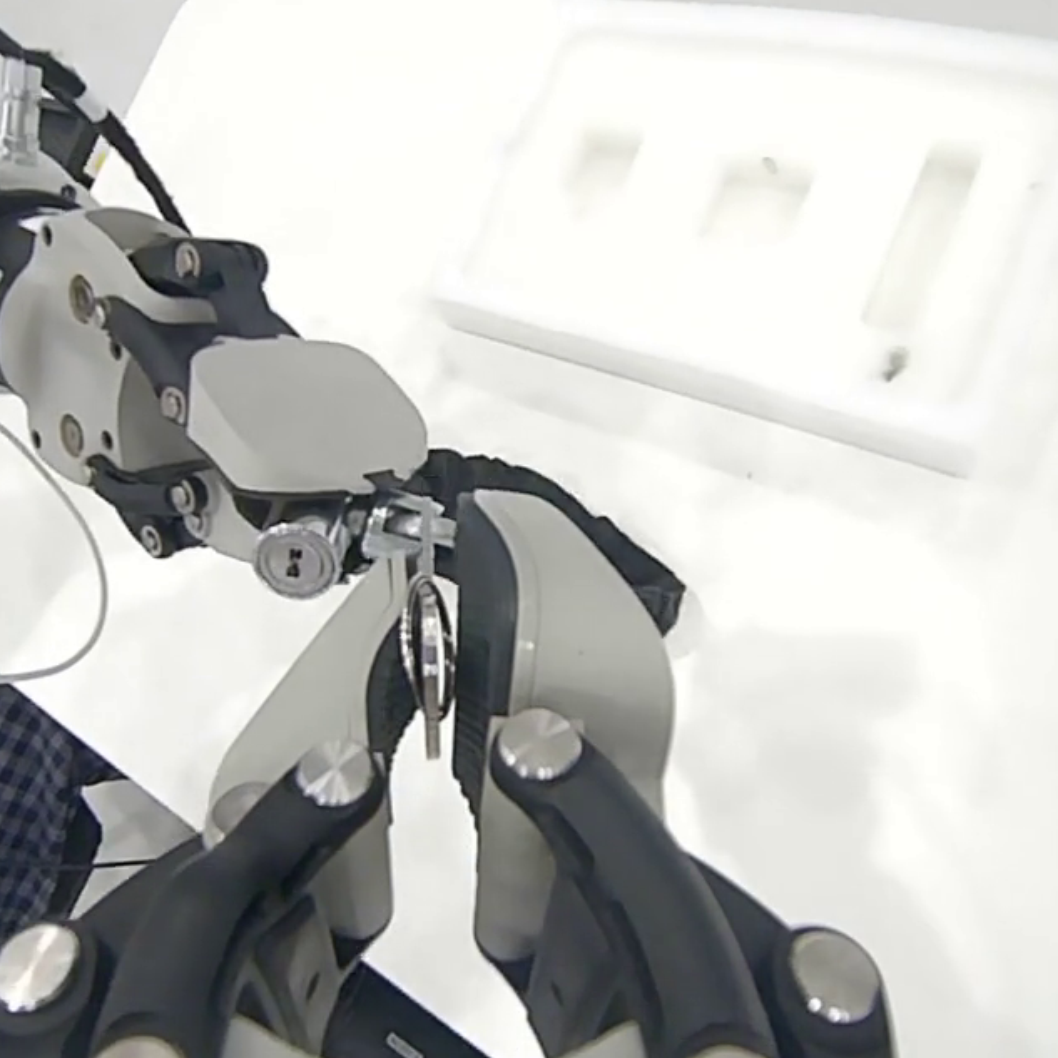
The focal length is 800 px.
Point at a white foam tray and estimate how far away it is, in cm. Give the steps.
Position in the image: (776, 214)
Edges: (526, 114), (1046, 267)
Span in the image = √((1046 − 526)² + (267 − 114)²) = 542 px
Actual span ≈ 29.3 cm
Distance = focal length × actual span ÷ span in the image = 800 × 29.3 ÷ 542 = 43.2 cm
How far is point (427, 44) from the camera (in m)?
0.553
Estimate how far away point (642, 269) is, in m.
0.432
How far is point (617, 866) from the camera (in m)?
0.073
